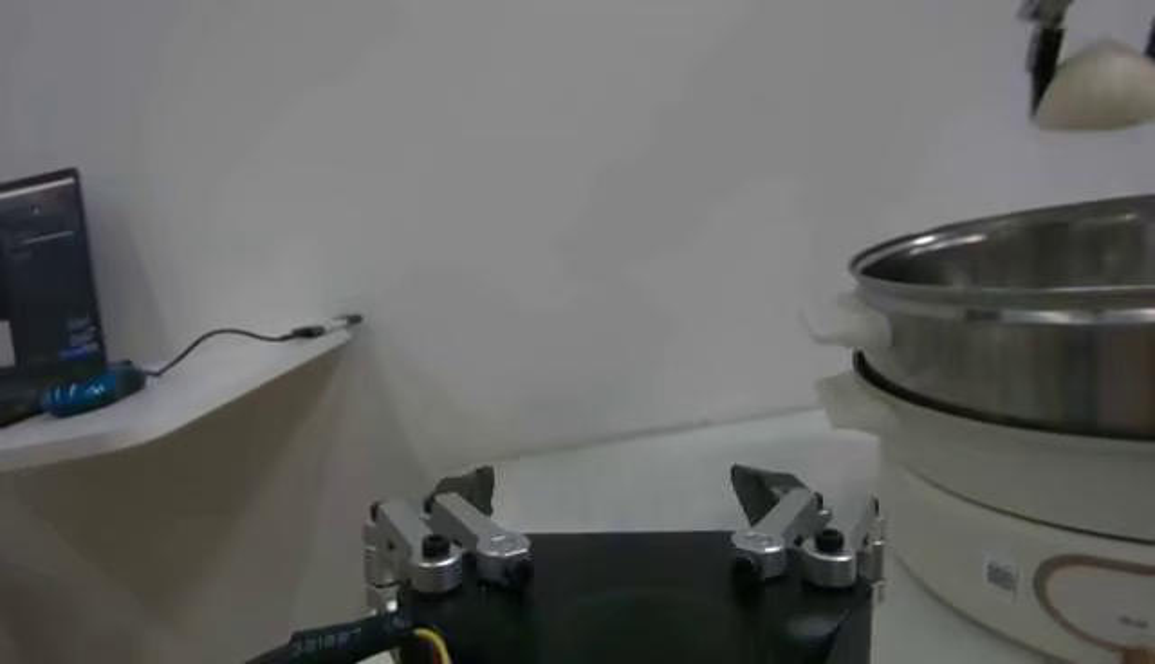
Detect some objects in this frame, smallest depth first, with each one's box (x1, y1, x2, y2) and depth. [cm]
white electric steamer pot: [805, 197, 1155, 664], 29.6 cm
black computer monitor: [0, 170, 106, 383], 69.5 cm

